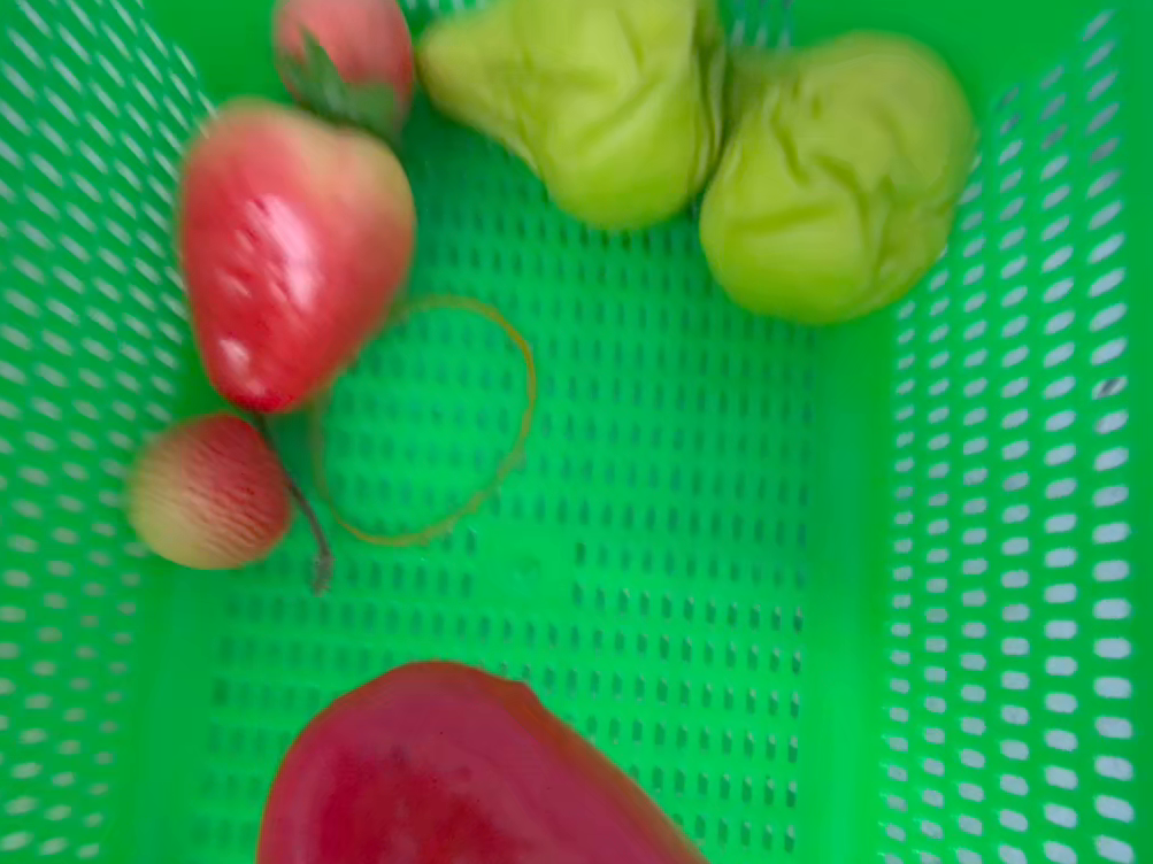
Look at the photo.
### Not the length, the width: how wide is the large strawberry at (299, 214)? Tell me briefly.
About 5.7 centimetres, judging by the image.

### Please tell me whether the large strawberry at (299, 214) or the green basket is farther from the camera. Tell me briefly.
the green basket

